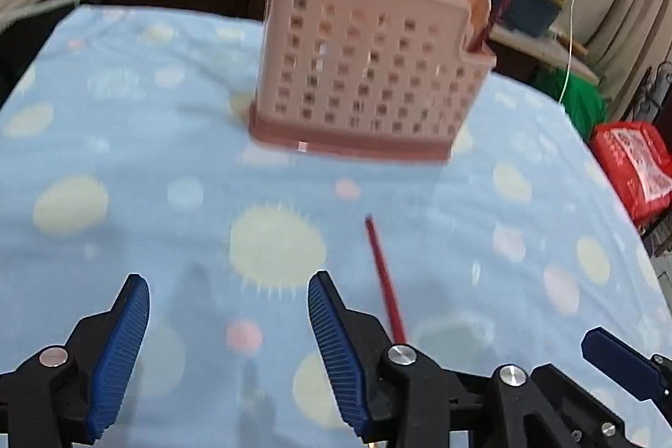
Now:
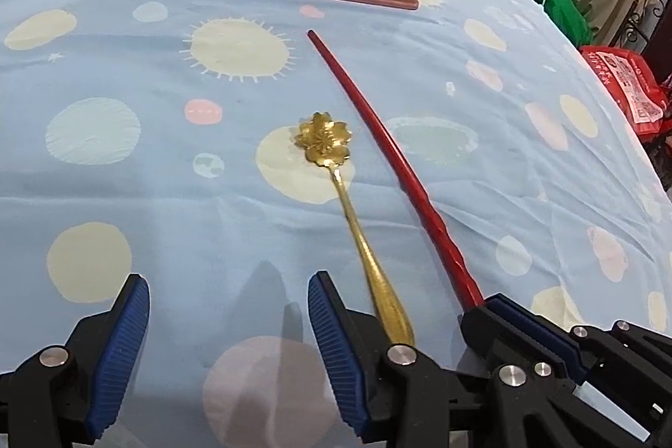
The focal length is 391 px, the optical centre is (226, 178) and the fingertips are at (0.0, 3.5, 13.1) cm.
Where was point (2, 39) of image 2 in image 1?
[30, 209]
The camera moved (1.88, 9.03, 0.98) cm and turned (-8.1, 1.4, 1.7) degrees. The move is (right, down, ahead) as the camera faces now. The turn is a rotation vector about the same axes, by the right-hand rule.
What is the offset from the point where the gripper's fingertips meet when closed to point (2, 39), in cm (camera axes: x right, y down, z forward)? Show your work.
Match in image 1: (30, 209)
Lens distortion: too large to triangulate
Depth by eye: about 23.3 cm
Right of the camera: about -16.0 cm
Down from the camera: about -9.9 cm
From the fingertips = (right, down, depth) - fingertips = (-16.0, -9.9, 23.3) - (0.0, 3.5, 13.1) = (-16.0, -13.4, 10.2) cm
Between the fingers? no
